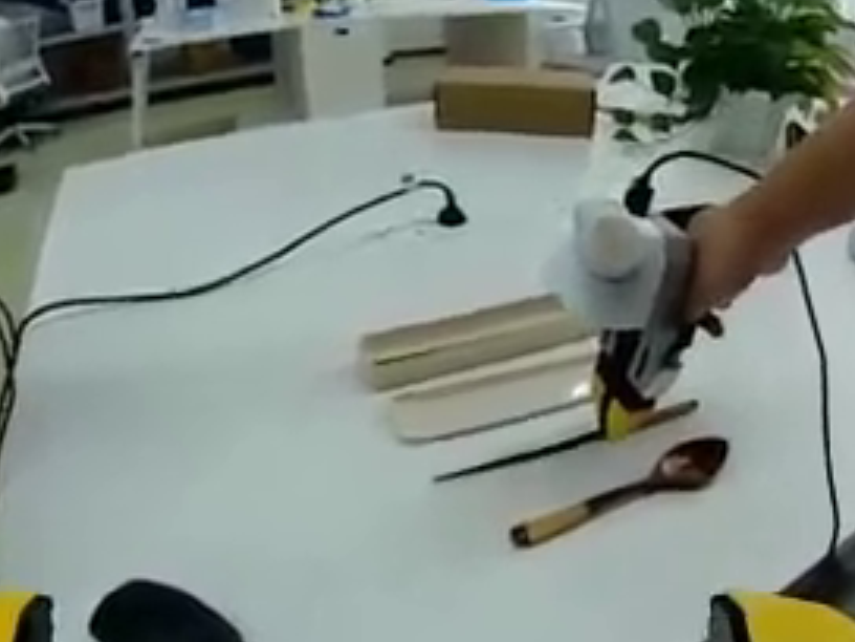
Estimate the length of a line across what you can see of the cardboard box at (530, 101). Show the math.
Actual span: about 27.7 cm
Edges: (434, 97), (591, 104)
Apparent span = sqrt((591 - 434)^2 + (104 - 97)^2) = 157 px
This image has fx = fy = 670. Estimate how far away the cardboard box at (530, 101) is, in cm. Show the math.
Depth = focal length * actual span / apparent span = 670 * 27.7 / 157 = 118.2 cm
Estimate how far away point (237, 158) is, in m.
1.119
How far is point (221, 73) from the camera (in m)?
4.288
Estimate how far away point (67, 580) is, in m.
0.396
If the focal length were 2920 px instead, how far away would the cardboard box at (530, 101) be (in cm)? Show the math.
Depth = focal length * actual span / apparent span = 2920 * 27.7 / 157 = 515.2 cm
